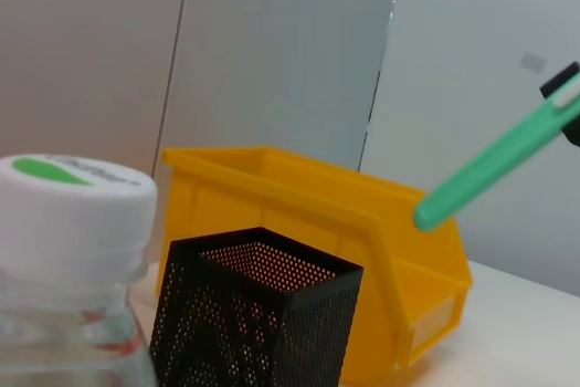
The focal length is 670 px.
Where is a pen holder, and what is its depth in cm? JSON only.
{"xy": [256, 307], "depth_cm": 29.7}
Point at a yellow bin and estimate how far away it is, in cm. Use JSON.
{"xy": [355, 216], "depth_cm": 43.4}
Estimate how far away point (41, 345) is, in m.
0.125
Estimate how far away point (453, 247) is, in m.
0.544
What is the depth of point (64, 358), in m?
0.127
